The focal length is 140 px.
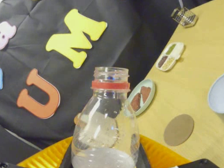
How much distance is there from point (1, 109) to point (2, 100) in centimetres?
8.2

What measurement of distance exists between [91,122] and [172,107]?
37.0cm

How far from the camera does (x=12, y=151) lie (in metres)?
0.643

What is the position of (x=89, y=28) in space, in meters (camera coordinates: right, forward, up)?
(-0.134, 0.775, 0.386)

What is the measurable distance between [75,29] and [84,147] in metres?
0.837

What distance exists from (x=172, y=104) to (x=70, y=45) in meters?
0.673

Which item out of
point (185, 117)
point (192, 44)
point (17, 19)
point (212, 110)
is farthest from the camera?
point (17, 19)

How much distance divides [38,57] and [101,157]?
872mm

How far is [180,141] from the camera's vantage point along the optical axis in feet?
0.892

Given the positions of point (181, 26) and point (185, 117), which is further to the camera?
point (181, 26)

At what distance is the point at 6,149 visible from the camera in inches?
24.34

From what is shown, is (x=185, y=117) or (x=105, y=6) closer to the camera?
(x=185, y=117)

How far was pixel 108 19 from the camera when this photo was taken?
768 mm

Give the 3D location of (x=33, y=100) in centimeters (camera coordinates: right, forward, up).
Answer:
(-51.2, 79.9, -12.9)

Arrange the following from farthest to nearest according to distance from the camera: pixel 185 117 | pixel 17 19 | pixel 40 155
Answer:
1. pixel 17 19
2. pixel 185 117
3. pixel 40 155

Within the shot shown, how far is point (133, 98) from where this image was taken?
0.691 meters

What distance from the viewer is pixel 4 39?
2.409 ft

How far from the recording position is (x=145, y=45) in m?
0.807

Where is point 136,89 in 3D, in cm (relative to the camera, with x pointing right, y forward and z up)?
(12.9, 71.4, -3.2)

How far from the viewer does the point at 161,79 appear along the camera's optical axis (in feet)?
1.971

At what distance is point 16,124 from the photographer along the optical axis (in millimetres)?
780

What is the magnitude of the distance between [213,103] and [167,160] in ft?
0.499
